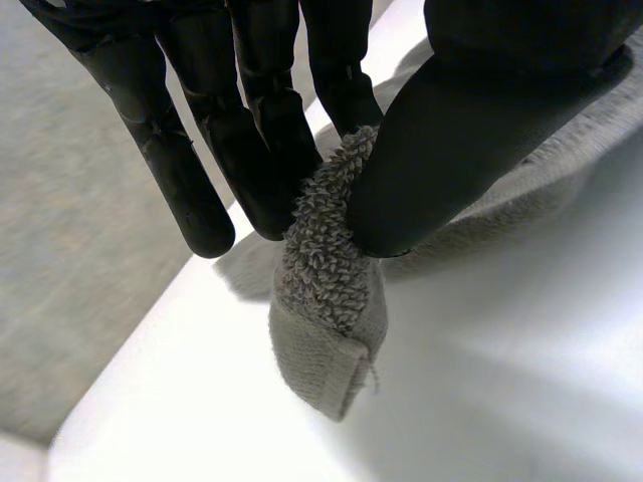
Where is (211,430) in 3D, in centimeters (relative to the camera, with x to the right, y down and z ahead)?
(-9.2, 15.5, 32.7)

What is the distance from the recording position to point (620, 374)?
0.541 feet

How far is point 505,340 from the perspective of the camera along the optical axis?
0.669 ft

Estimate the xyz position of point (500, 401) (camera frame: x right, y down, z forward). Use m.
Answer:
(0.085, 0.075, 0.187)

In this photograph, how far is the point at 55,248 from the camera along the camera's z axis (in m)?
0.540

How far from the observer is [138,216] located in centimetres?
59.2

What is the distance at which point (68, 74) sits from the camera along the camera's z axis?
20.84 inches

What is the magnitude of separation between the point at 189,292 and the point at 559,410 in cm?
47.4

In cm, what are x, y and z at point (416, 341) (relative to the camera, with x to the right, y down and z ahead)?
(5.7, 5.9, 24.0)

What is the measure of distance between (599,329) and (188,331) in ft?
1.362

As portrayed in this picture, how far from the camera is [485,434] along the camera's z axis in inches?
7.17

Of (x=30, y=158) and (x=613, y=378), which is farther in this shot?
(x=30, y=158)

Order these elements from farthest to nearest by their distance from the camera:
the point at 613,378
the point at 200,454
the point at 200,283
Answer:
the point at 200,283 > the point at 200,454 > the point at 613,378

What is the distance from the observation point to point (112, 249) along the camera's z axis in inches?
22.73

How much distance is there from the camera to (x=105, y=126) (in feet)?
1.832

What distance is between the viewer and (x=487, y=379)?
7.77 inches

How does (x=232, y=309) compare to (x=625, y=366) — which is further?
(x=232, y=309)

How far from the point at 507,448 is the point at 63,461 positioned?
0.537 m

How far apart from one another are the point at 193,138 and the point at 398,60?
335 mm

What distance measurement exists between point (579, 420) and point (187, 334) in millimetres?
407

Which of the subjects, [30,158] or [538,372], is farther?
[30,158]

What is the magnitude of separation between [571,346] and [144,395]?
0.432 metres

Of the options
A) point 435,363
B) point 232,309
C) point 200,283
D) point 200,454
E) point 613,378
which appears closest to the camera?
point 613,378
